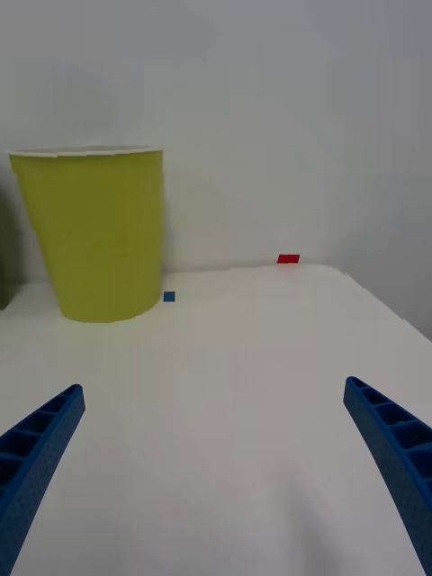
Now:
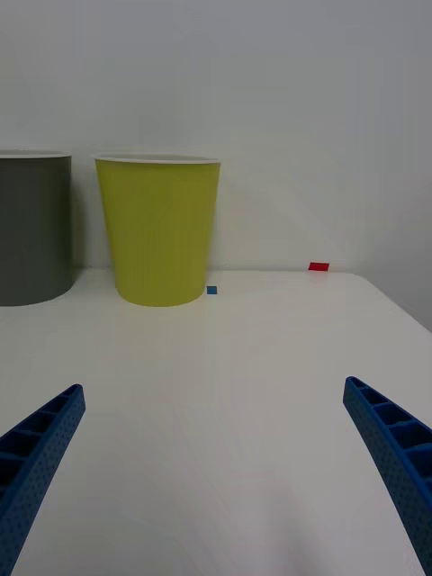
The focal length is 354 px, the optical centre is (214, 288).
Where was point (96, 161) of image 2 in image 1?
[11, 157]
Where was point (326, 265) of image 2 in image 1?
[296, 257]
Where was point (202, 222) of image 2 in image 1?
[149, 221]
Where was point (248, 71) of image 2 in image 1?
[190, 42]
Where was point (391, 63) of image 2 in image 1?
[349, 26]
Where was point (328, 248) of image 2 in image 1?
[296, 238]
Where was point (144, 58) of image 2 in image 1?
[64, 31]
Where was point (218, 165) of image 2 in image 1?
[160, 152]
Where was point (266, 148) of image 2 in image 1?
[219, 131]
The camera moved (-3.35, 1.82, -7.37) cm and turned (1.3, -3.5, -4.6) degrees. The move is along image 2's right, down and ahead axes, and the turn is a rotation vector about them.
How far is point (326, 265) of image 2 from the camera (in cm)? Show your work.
In image 1: (296, 257)
Lens distortion: small
Corrected for the turn = (296, 257) rotated by (-1.3, 3.5, 4.6) degrees = (321, 272)
Shift in y = 272 − 265 = 7 px, too small to triangulate
Depth ≈ 77.9 cm
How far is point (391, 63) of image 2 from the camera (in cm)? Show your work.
In image 1: (349, 26)
Lens distortion: small
Corrected for the turn = (349, 26) rotated by (-1.3, 3.5, 4.6) degrees = (393, 44)
Shift in y = 44 − 63 = -19 px
Pixels from centre = 44 − 288 = -244 px
Depth = (focal length × move down − pixels from centre × move ahead) / shift = (354 × 1.82 − (-244) × (-7.37)) / (-19) = (644.28 − 1798.28) / (-19) = -1154 / (-19) = 60.7 cm
